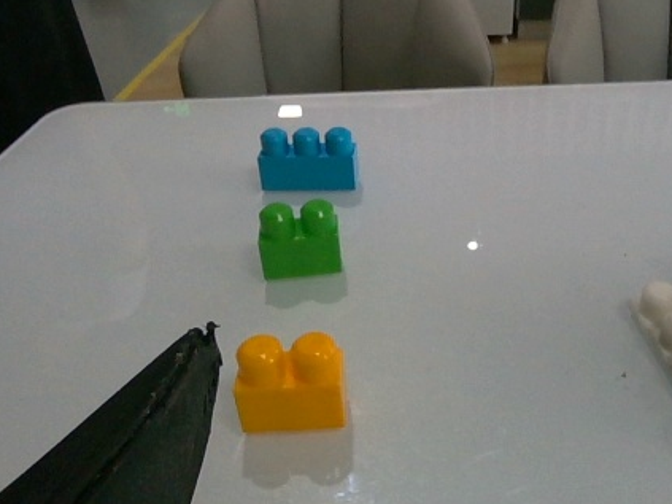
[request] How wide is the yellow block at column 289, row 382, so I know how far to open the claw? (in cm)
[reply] 6.4
